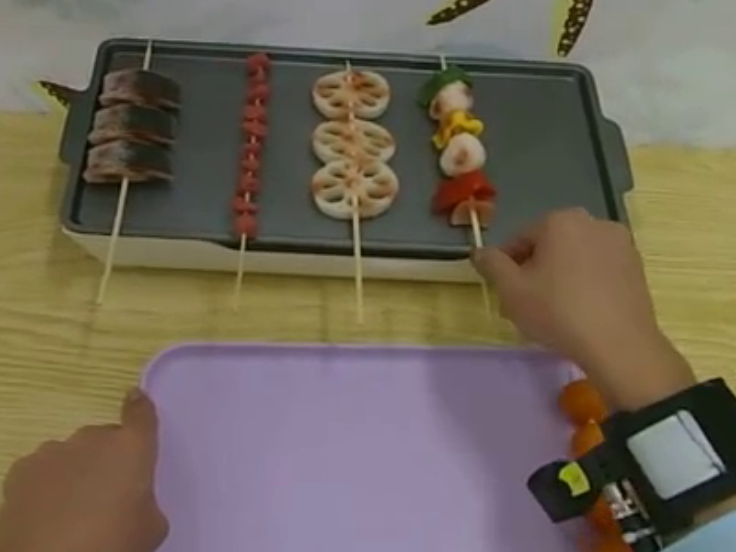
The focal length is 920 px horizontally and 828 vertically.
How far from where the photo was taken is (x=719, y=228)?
0.704 meters

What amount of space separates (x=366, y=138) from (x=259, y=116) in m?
0.074

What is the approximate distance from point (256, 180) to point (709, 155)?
15.06 inches

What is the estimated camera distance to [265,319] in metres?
0.605

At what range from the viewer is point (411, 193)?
0.613 m

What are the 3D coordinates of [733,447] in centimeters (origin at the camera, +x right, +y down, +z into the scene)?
(15.6, 8.1, 41.8)

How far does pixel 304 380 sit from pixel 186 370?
7.5cm

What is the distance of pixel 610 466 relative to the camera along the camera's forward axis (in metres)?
0.450

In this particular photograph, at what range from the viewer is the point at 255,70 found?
638 millimetres

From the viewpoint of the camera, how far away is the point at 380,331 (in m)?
0.615

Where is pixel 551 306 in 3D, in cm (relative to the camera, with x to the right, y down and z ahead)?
(9.3, 1.7, 48.3)

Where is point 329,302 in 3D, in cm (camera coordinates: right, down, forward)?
(-2.6, 2.0, 62.1)

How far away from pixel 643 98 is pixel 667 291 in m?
0.165

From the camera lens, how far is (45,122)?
68.8 cm

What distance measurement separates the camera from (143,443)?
1.573 feet

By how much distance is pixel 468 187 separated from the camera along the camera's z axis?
58.8 cm

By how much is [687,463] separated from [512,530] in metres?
0.160
